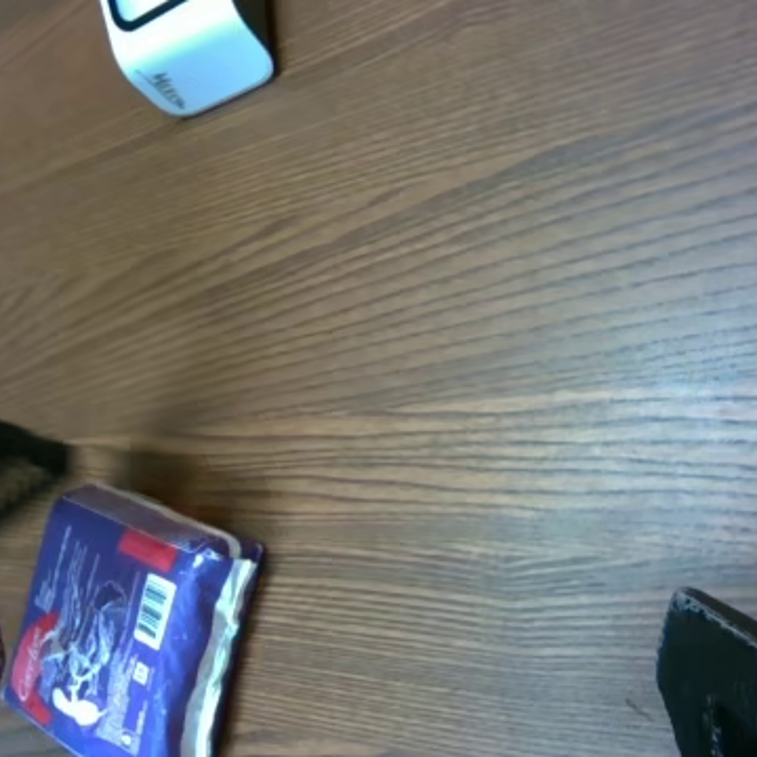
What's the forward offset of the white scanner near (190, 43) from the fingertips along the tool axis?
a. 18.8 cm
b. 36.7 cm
b. 36.7 cm
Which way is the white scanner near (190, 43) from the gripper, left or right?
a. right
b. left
b. left
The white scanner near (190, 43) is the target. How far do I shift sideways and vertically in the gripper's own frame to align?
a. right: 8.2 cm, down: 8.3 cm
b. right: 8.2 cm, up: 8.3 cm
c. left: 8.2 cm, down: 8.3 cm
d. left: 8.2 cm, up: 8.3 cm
d. left: 8.2 cm, up: 8.3 cm
